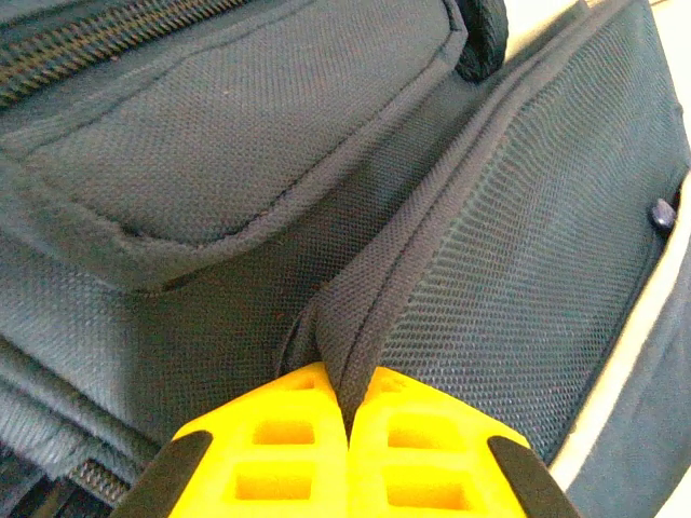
In this image, the depth of the spot at pixel <119, 326> is roughly 8.4 cm.
The spot at pixel <245, 360> is at a depth of 9.7 cm.
The distance from the camera to the spot at pixel <432, 319> comes out to 9.4 cm.
Along the camera's viewing axis, the spot at pixel <19, 362> is 7.7 cm out.
Straight-line distance, the spot at pixel <119, 326> to the spot at pixel <81, 390>: 1.4 cm.
distance from the spot at pixel <432, 319> to the spot at pixel <19, 362> is roughly 8.2 cm
Along the camera's viewing axis, the spot at pixel <176, 422> is 8.9 cm out.
The spot at pixel <145, 414> sits 8.5 cm from the camera.
